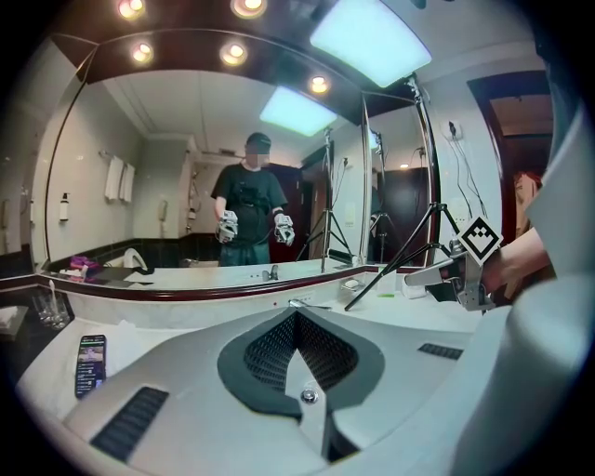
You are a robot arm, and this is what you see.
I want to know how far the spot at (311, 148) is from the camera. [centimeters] 189.7
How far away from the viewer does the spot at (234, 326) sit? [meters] 0.075
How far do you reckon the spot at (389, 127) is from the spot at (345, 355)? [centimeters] 136.1
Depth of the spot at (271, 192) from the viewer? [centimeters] 107.3
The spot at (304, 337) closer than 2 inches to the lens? no
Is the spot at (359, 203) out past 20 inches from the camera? yes
